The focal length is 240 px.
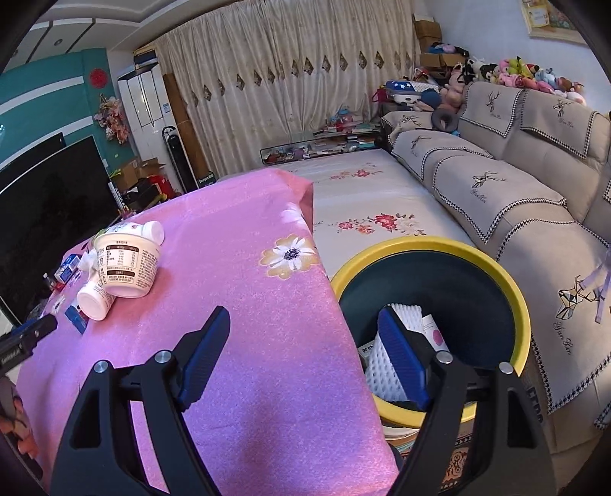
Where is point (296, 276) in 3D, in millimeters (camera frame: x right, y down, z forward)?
(-6, 25, 218)

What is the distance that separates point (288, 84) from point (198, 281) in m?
2.730

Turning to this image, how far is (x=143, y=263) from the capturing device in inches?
8.39

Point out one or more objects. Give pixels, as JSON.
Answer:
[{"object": "yellow-rimmed bin", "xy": [508, 289]}, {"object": "white foam net", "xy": [386, 366]}]

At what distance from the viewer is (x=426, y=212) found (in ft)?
3.801

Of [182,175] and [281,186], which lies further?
[182,175]

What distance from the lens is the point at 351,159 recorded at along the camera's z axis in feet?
6.683

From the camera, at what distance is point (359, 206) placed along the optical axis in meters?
1.345

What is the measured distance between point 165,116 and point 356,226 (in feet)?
7.739

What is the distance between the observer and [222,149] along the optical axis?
2.604 metres

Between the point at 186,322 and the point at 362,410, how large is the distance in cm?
17.0

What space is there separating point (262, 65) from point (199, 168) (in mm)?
1451

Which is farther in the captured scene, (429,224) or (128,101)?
(128,101)

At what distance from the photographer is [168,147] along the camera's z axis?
195.1 centimetres

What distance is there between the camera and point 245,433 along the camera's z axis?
11.3 centimetres

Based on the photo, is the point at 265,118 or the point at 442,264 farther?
the point at 265,118

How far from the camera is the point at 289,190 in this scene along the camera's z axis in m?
0.365

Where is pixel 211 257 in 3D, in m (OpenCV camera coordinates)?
(-0.111, 0.009, 0.271)
